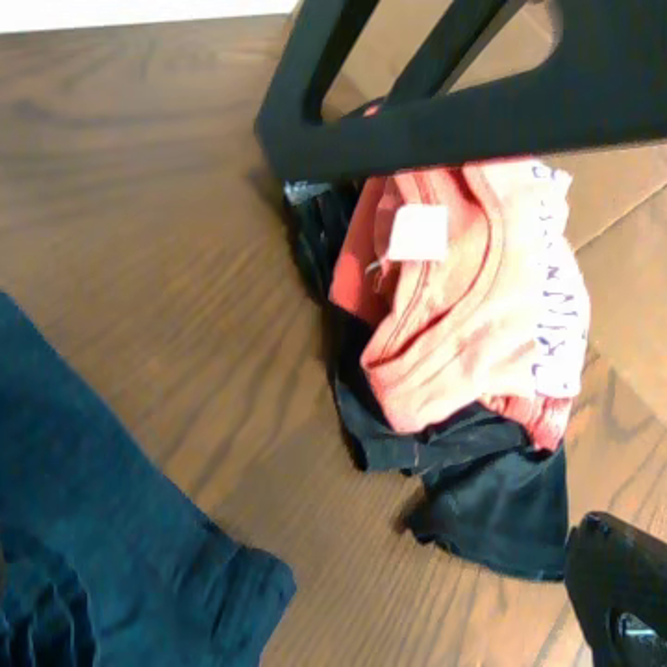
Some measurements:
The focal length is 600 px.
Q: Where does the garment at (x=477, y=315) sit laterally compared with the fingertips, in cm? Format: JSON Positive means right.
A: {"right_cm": 12.9}
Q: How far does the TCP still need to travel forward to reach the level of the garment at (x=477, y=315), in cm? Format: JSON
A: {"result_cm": 30.0}
